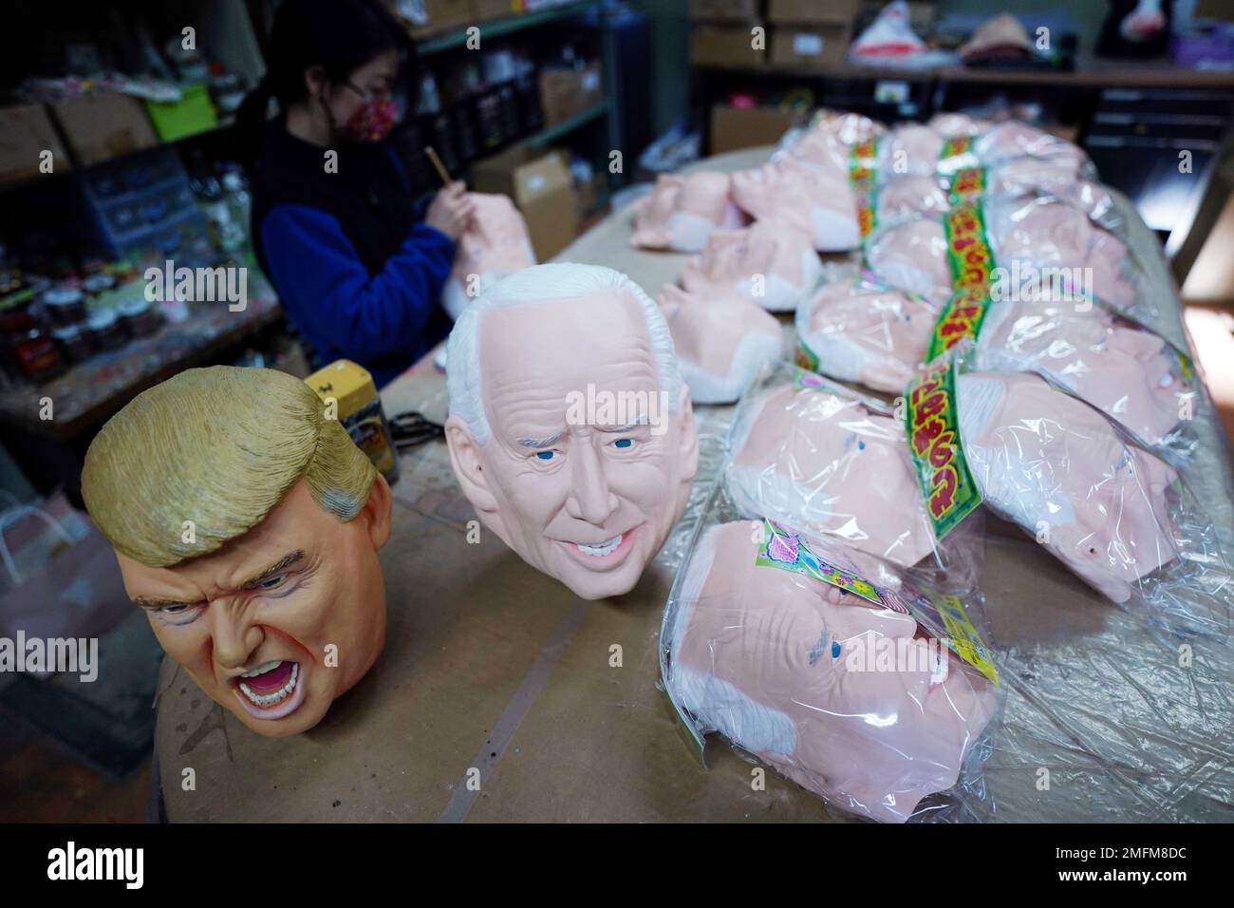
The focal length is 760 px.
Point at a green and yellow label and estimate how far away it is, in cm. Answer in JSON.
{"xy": [939, 447], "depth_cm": 78.9}
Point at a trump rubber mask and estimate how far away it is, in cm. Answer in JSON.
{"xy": [248, 540], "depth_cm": 59.8}
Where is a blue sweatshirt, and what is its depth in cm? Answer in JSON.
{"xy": [350, 252], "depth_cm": 101.3}
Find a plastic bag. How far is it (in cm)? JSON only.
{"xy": [831, 669], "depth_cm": 63.7}
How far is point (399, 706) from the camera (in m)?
0.73
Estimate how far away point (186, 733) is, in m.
0.72
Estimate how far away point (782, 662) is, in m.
0.65
